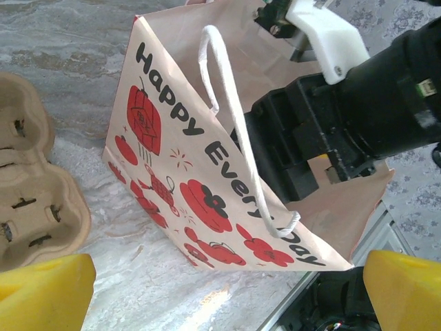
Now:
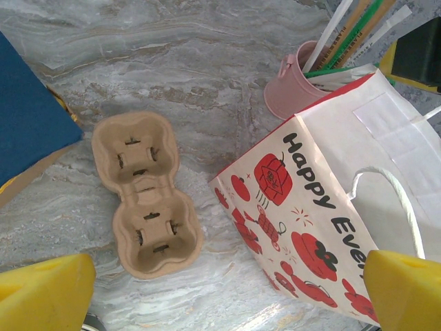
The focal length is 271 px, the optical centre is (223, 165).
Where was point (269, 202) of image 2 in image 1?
[150, 155]
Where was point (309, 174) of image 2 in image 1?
[169, 96]
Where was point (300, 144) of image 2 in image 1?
[151, 56]
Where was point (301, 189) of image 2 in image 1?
[169, 121]
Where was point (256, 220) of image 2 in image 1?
[150, 185]
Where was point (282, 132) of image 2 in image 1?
[133, 47]
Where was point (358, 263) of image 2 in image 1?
[242, 197]
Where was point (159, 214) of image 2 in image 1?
[35, 199]
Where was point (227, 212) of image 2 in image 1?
[127, 188]
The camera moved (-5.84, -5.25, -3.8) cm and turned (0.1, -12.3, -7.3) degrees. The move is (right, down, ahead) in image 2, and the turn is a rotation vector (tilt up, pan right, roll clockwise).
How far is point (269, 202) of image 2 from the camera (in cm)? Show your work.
In image 1: (150, 155)
Lens distortion: small
With the camera's turn undone = (150, 155) rotated by (-0.1, 12.3, 7.3) degrees = (211, 151)
Disparity in x = 211 - 269 = -58 px
Pixels from centre = 211 - 223 = -12 px
Depth = (focal length * move right - pixels from centre * move ahead) / disparity = (271 * (-5.84) - (-12) * (-3.8)) / (-58) = (-1582.64 - 45.6) / (-58) = -1628.24 / (-58) = 28.1 cm
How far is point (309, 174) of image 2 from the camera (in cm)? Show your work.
In image 1: (169, 96)
Lens distortion: small
With the camera's turn undone = (169, 96) rotated by (-0.1, 12.3, 7.3) degrees = (237, 95)
Disparity in y = 95 - 174 = -79 px
Pixels from centre = 95 - 165 = -70 px
Depth = (focal length * move down - pixels from centre * move ahead) / disparity = (271 * (-5.25) - (-70) * (-3.8)) / (-79) = (-1422.75 - 266) / (-79) = -1688.75 / (-79) = 21.4 cm
